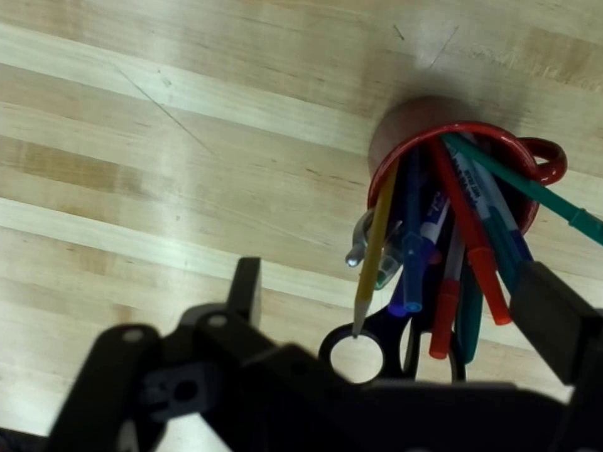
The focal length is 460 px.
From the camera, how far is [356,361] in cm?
23.0

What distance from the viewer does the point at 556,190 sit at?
332 mm

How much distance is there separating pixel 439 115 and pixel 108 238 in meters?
0.272

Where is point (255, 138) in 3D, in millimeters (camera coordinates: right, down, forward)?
(-33, -62, 328)

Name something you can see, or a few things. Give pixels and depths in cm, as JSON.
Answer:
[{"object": "red mug", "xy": [404, 122], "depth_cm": 26.8}, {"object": "yellow pencil", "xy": [378, 244], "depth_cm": 21.8}]

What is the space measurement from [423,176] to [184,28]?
0.582 ft

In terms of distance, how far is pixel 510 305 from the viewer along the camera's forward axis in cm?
16.1

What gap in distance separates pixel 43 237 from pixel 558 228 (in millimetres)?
407

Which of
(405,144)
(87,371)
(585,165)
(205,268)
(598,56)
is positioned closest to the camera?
(87,371)

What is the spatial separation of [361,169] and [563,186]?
145 mm

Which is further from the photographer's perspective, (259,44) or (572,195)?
(572,195)

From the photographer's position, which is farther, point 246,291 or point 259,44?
point 259,44

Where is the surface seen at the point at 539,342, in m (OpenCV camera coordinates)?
(0.074, 0.036, 0.142)

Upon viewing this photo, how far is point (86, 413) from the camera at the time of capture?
3.27 inches

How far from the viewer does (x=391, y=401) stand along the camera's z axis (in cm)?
8.2

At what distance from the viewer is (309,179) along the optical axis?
1.118ft

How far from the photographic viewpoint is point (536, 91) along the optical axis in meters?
0.301

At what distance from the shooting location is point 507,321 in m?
0.206
